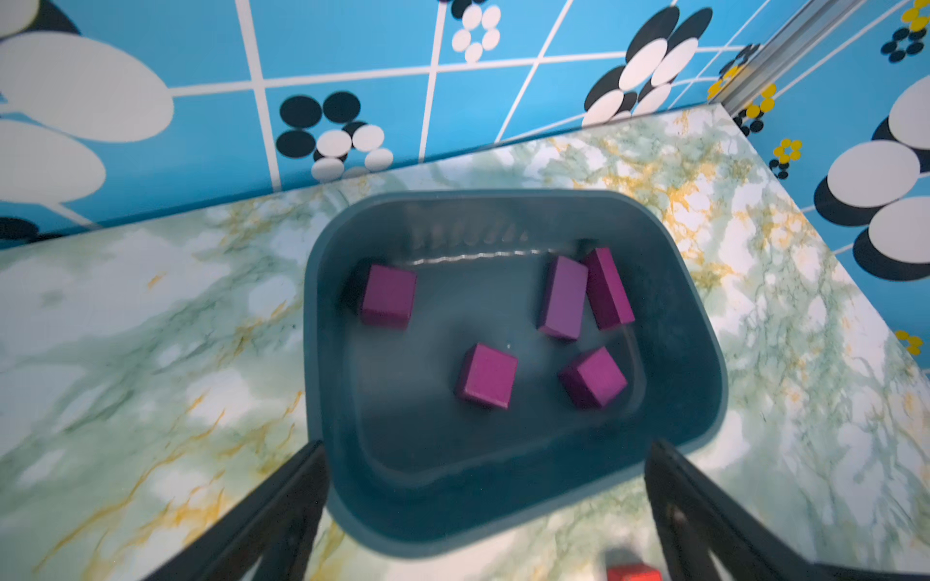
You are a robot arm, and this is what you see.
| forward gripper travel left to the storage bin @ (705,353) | 111 mm |
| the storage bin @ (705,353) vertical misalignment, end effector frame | 57 mm down |
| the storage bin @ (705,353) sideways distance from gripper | 152 mm right |
